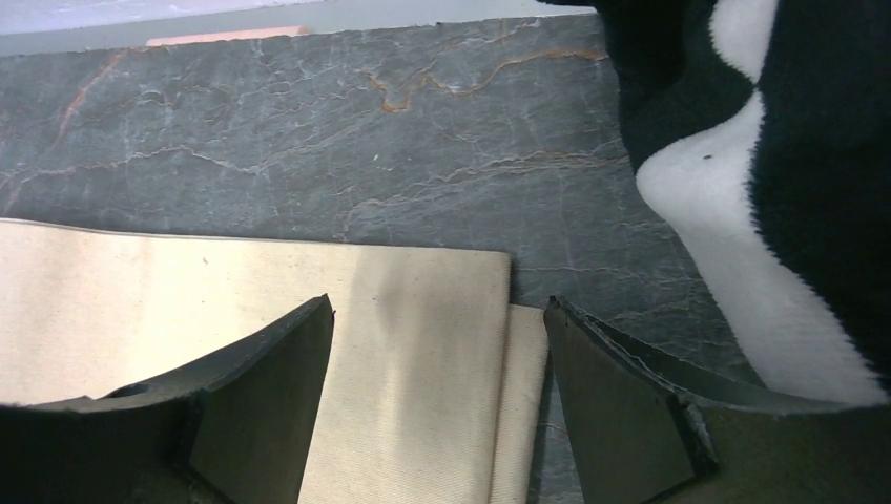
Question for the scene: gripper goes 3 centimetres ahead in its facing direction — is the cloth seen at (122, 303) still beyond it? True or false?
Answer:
true
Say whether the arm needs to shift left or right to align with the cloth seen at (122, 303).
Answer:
left
